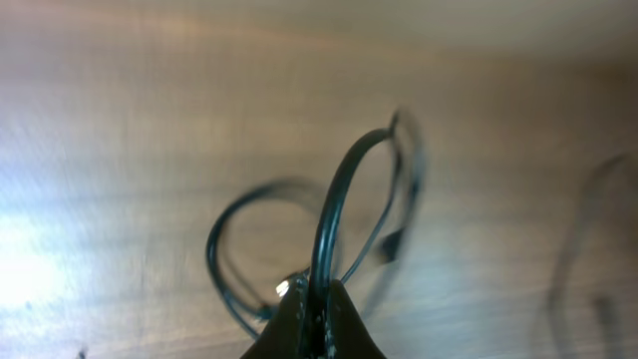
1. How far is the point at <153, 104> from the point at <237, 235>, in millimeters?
around 176 mm
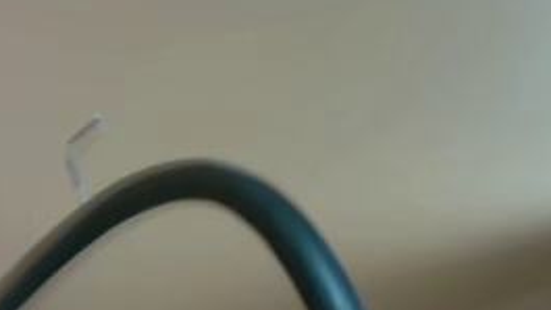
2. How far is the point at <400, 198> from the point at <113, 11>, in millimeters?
around 362 mm
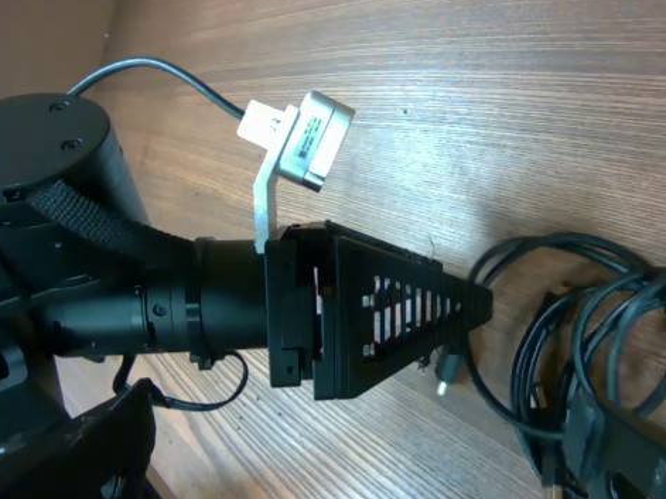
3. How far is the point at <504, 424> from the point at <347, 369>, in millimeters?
around 149 mm
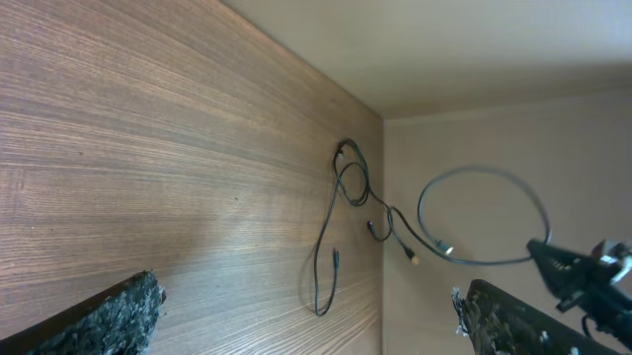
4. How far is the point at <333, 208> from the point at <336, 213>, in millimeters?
around 20 mm
